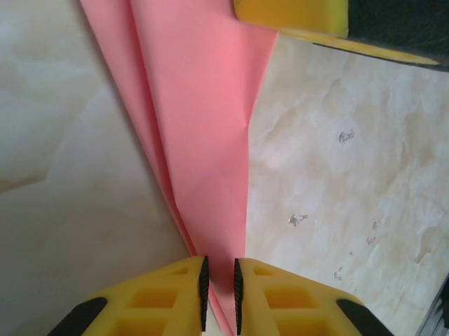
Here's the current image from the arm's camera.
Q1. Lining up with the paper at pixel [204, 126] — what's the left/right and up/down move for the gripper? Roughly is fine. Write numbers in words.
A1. left one centimetre, up five centimetres

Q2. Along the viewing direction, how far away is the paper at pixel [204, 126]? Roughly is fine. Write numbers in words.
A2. nine centimetres

